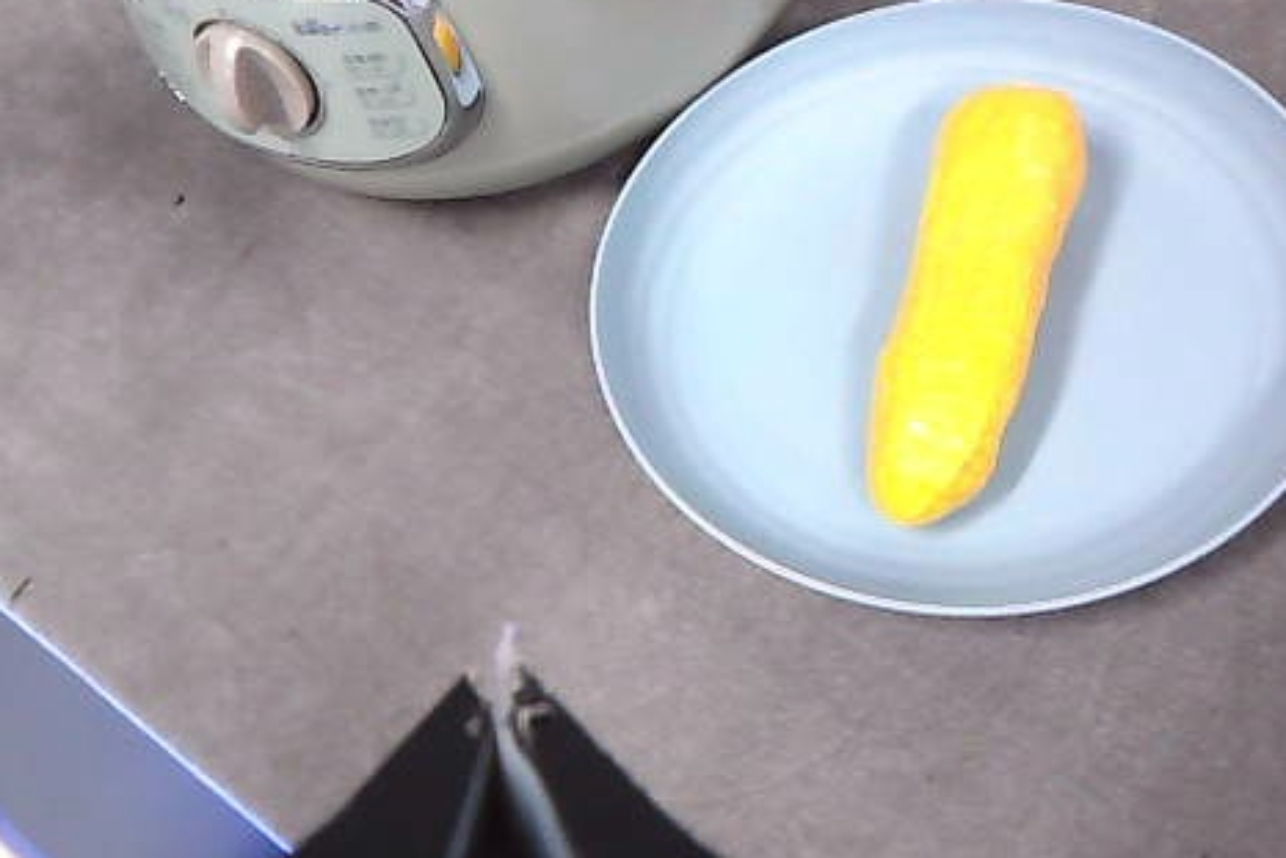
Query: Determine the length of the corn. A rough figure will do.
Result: 5 inches or so.
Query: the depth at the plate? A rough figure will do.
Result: About 15 inches from the camera.
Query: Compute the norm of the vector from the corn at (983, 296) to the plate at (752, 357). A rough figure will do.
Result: Best guess: 3 inches.
